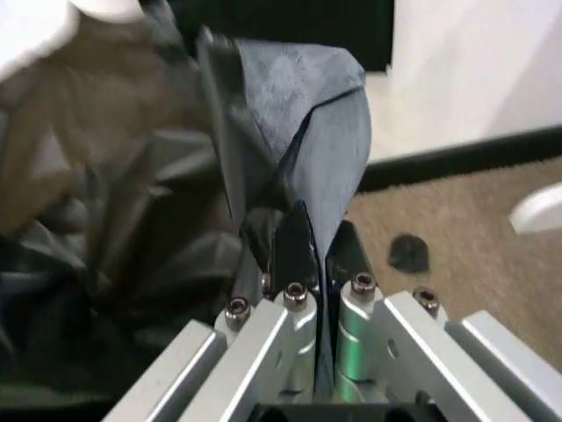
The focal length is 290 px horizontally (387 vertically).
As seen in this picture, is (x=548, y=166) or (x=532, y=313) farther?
(x=548, y=166)

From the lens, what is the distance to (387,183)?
1.789 ft

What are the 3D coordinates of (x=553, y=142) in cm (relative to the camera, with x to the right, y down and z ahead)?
(48.8, -9.2, 49.5)

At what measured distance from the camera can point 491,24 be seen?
0.395 metres

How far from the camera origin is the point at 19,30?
1.310 feet

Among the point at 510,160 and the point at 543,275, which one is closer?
the point at 543,275

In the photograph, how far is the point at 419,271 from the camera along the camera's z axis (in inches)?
17.74

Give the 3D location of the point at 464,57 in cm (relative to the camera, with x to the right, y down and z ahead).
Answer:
(28.1, -17.4, 42.0)

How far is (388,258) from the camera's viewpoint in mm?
475

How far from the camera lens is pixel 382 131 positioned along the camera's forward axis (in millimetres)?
492

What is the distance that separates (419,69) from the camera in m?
0.432

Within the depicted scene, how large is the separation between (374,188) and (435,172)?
11.3 centimetres

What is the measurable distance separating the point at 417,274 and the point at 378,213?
0.366ft

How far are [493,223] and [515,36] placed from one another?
0.213 metres

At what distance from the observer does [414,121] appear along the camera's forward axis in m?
0.480

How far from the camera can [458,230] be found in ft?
1.554

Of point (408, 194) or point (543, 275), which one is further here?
point (408, 194)

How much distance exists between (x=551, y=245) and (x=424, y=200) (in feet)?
0.595

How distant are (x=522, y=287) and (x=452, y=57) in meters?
0.270

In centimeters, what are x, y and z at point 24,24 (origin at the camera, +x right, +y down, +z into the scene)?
(-35.2, -19.7, 39.5)

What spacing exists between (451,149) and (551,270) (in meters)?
0.197
